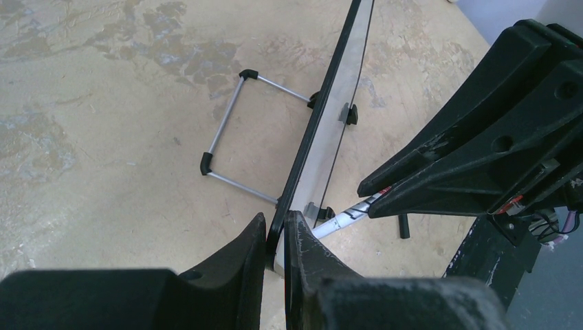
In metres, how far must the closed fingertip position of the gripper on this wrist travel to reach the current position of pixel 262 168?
0.221

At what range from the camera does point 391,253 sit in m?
0.398

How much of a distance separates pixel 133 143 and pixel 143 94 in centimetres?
6.0

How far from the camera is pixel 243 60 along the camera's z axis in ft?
1.303

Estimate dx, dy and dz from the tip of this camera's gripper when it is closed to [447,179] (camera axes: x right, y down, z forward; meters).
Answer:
(0.093, -0.018, 0.018)

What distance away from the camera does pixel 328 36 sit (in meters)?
0.462

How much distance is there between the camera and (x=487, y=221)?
474 mm

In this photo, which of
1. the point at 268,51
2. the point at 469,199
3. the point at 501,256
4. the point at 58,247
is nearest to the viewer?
the point at 469,199

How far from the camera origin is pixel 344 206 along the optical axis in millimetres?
391

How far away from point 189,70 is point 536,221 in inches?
23.44

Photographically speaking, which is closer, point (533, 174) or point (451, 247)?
point (533, 174)

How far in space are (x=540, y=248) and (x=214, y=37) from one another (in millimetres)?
615

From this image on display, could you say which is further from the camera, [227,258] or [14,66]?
[14,66]

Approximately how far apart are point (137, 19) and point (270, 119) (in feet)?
0.667

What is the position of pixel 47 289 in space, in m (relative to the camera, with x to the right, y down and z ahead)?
(-0.028, 0.013, 0.032)

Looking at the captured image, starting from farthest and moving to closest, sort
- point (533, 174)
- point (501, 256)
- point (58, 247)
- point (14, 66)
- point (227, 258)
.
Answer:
point (501, 256) → point (14, 66) → point (58, 247) → point (533, 174) → point (227, 258)

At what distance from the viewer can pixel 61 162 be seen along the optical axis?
0.292 metres

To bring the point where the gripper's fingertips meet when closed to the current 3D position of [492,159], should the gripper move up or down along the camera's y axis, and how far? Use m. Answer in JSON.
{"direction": "up", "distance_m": 0.029}

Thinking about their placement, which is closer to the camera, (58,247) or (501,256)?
(58,247)

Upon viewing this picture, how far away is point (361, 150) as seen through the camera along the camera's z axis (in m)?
0.426

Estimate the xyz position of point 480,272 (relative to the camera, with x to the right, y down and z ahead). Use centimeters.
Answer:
(27.6, 15.7, 43.8)

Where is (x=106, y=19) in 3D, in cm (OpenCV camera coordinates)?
(-22.5, -17.5, 34.6)

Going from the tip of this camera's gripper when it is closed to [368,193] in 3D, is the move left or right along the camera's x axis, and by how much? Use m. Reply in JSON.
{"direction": "right", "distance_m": 0.055}

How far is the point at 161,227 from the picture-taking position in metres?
0.308

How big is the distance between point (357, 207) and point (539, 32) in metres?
0.132

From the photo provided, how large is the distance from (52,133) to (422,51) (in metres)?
0.562

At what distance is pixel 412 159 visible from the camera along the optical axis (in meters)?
0.182
